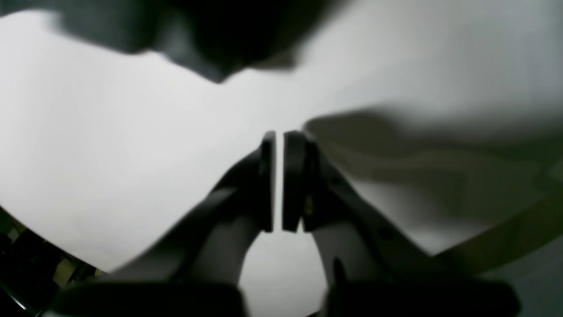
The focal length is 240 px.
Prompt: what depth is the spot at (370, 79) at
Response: 4.0 inches.

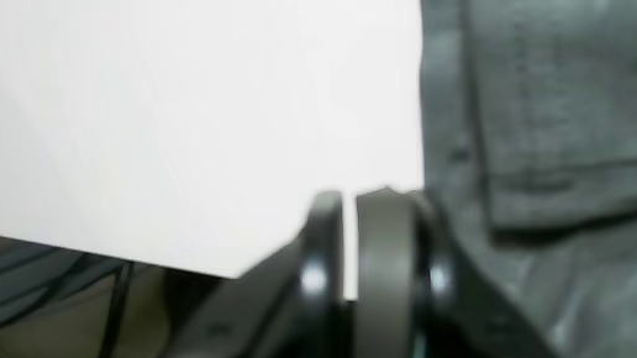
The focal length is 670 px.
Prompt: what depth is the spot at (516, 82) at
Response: 5.9 inches.

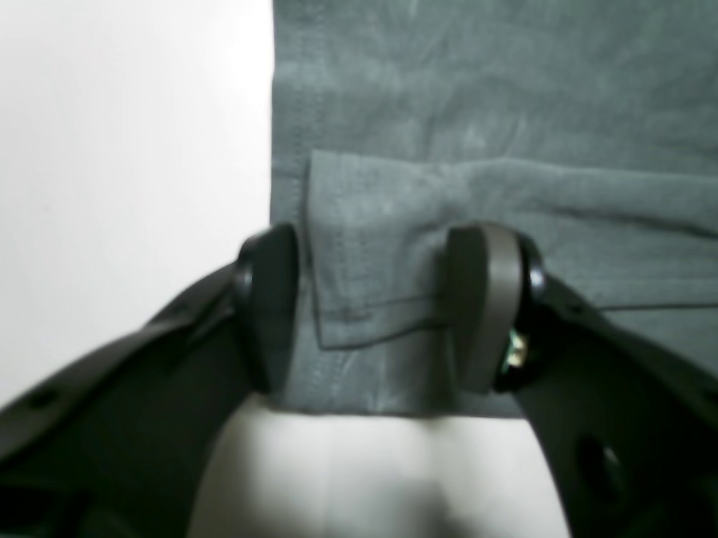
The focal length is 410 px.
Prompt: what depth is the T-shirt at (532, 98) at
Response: 5.4 inches.

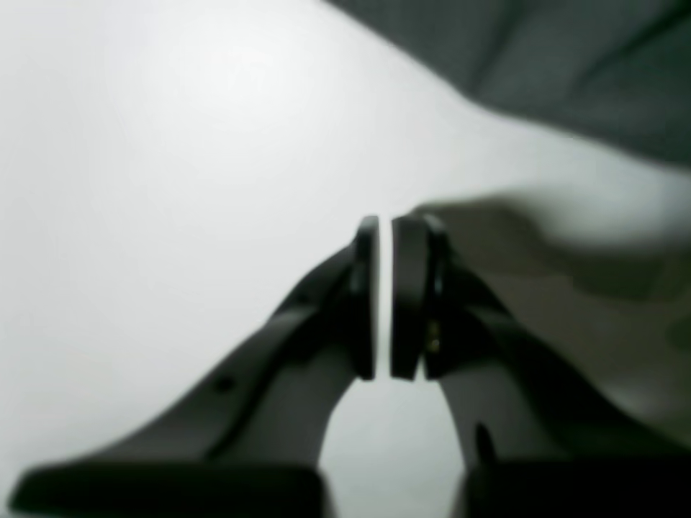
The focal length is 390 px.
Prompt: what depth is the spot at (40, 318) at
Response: 7.3 inches.

